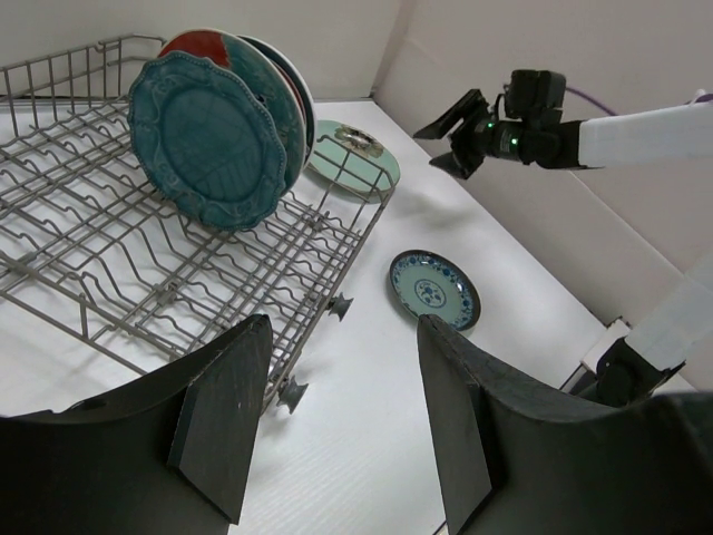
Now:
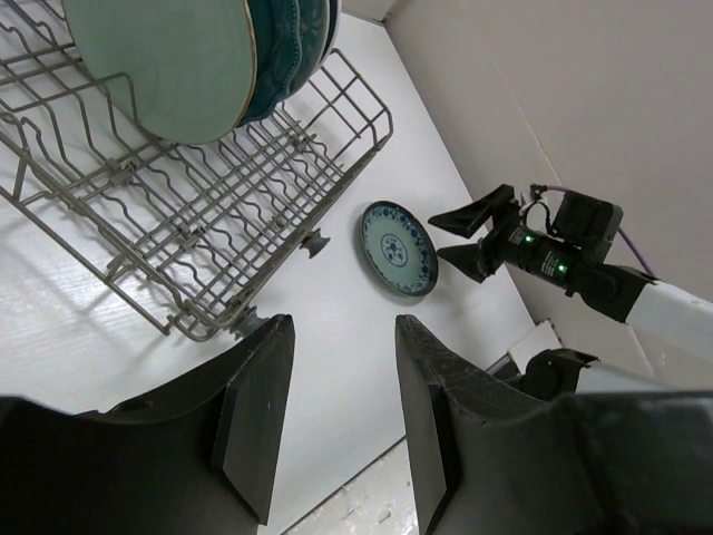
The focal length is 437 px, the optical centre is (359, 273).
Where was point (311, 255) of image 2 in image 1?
[340, 318]
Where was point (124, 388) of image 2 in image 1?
hidden
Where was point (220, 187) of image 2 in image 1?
[251, 282]
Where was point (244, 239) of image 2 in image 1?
[282, 320]
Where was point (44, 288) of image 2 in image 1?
hidden
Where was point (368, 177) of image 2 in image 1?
[387, 234]
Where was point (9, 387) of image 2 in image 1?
hidden
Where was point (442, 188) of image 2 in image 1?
[465, 222]
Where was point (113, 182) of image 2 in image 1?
[160, 303]
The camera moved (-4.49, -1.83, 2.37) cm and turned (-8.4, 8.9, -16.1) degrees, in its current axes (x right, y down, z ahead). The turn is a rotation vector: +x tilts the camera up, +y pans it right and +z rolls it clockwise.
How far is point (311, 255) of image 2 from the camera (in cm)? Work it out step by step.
In image 1: (340, 318)
Lens distortion: small
With the camera's turn undone = (340, 318) rotated by (8.4, -8.9, 16.1) degrees = (269, 238)
Disparity in x = 269 - 311 = -42 px
Pixels from centre = 269 - 359 = -90 px
Depth = (focal length · move right - pixels from centre · move ahead) / disparity = (437 · (-4.49) - (-90) · 2.37) / (-42) = (-1962.13 - (-213.3)) / (-42) = -1748.83 / (-42) = 41.6 cm
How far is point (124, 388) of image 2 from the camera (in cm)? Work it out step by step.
In image 1: hidden, so can't triangulate
Depth ≈ 34.0 cm
